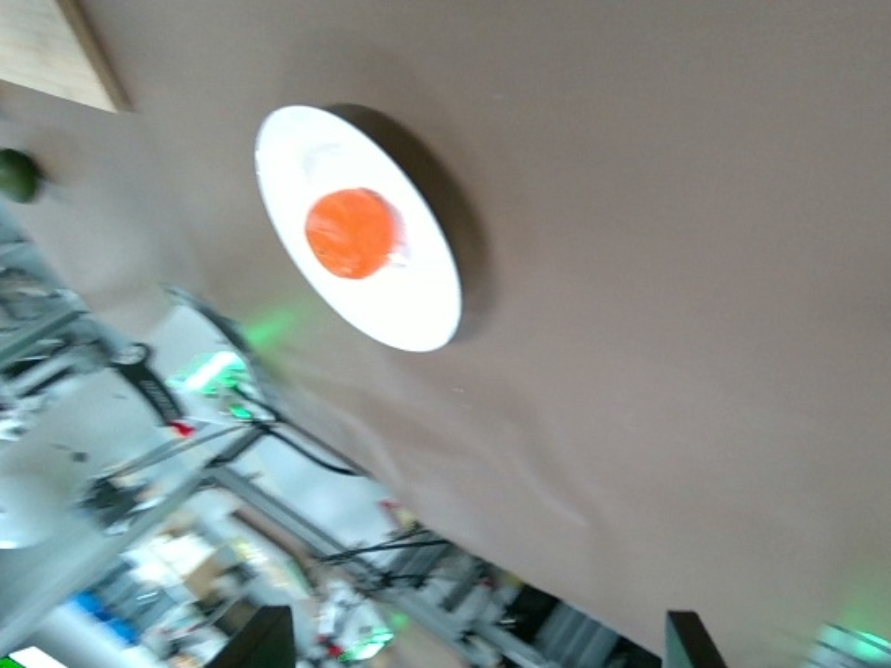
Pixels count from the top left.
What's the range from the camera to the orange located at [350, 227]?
roughly 49.2 centimeters

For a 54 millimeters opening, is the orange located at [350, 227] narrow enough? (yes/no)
no

